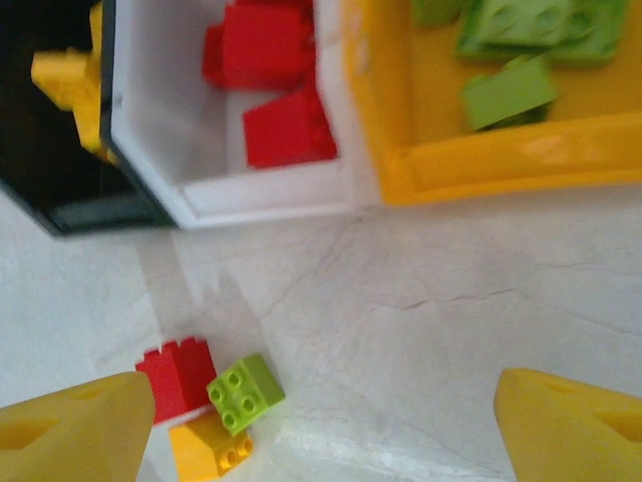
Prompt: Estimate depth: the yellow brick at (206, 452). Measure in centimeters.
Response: 21.2 centimeters.

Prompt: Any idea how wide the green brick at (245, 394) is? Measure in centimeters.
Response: 3.6 centimeters.

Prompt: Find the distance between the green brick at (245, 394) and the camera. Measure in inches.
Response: 8.6 inches.

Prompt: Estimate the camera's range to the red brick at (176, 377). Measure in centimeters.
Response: 22.5 centimeters.

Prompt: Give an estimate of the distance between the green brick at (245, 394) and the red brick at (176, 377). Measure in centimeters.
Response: 4.2 centimeters.

